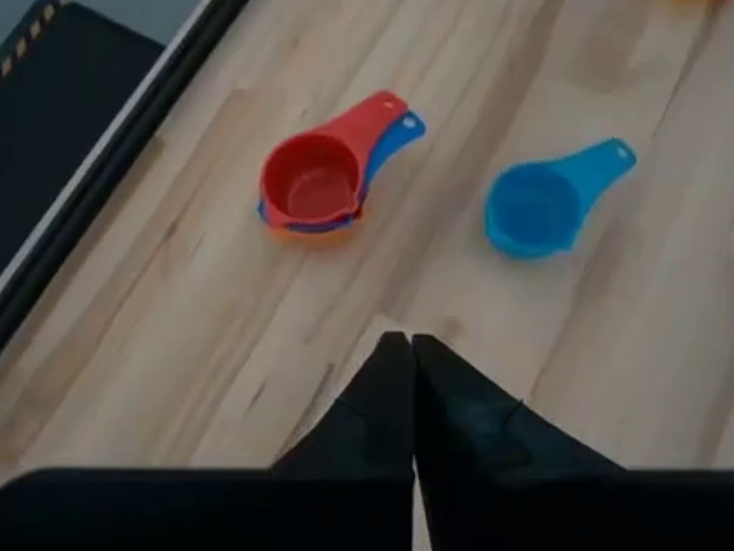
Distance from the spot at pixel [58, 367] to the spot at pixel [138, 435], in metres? 0.088
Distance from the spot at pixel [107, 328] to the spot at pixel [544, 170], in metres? 0.372
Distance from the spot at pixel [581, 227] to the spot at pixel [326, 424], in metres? 0.440
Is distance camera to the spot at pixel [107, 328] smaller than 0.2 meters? no
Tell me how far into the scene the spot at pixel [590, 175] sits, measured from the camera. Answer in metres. 0.436
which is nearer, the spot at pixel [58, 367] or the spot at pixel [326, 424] spot at pixel [326, 424]
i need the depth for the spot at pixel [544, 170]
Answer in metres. 0.436
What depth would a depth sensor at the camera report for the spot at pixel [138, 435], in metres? 0.437
